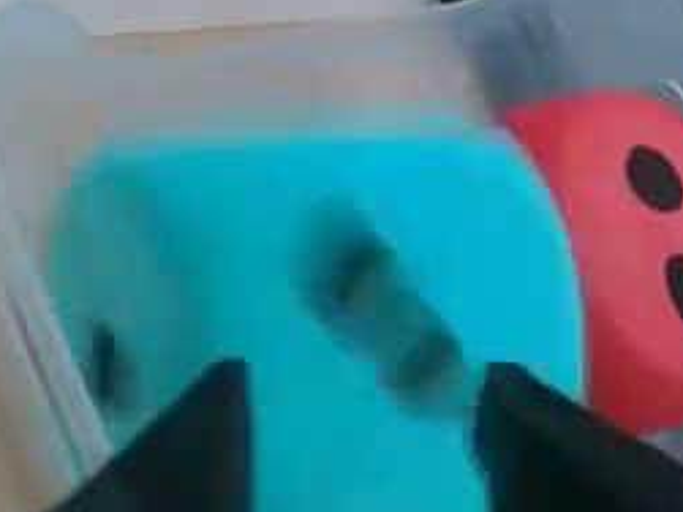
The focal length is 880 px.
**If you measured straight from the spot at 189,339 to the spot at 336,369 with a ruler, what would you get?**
The distance from the spot at 189,339 to the spot at 336,369 is 23 mm.

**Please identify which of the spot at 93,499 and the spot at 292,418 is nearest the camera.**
From the camera's viewpoint, the closer of the spot at 93,499 and the spot at 292,418 is the spot at 93,499.

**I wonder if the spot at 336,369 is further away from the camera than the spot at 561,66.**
no

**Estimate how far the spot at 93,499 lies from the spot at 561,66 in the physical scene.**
Measured point to point, the spot at 561,66 and the spot at 93,499 are 231 mm apart.

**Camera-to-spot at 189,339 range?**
From the lens, the spot at 189,339 is about 131 mm away.

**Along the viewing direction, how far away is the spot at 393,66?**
The camera is separated from the spot at 393,66 by 288 mm.

